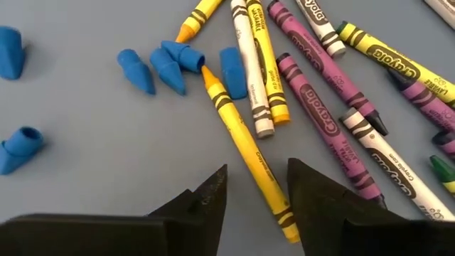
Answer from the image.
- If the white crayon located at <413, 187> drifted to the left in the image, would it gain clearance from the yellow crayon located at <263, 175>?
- no
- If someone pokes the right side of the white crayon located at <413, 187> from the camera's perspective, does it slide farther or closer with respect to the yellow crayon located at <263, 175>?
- closer
